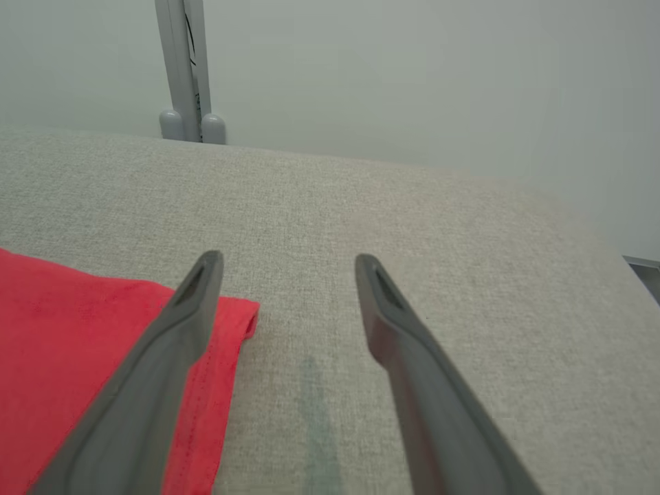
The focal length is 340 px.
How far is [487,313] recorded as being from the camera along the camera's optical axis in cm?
20.1

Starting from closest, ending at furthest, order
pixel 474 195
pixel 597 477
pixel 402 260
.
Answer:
1. pixel 597 477
2. pixel 402 260
3. pixel 474 195

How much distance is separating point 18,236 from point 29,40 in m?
0.463

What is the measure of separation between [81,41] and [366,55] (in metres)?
0.406

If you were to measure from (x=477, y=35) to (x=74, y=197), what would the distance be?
0.502 meters

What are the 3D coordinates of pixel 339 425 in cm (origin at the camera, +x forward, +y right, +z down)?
(14.3, 0.4, 7.5)

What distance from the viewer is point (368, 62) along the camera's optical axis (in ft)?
1.552

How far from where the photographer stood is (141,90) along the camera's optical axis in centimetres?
48.6

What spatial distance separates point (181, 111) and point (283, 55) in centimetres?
19.0

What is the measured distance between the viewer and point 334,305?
0.182 meters

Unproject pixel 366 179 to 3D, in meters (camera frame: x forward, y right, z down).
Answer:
(0.281, 0.029, -0.056)

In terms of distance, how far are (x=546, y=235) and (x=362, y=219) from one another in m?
0.143

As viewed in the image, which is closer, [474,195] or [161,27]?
[474,195]

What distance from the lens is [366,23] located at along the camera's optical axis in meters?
0.436

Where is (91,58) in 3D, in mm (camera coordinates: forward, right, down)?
(446, -350, -279)

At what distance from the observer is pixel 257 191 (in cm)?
24.0

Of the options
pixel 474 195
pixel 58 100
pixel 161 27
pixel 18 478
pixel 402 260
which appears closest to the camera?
pixel 18 478

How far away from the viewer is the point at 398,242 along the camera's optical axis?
227mm

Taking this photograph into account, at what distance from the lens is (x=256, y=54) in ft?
1.505

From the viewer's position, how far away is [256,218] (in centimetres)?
21.8

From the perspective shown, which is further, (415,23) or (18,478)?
(415,23)

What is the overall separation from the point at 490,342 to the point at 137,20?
0.547m

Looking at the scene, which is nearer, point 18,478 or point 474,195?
point 18,478
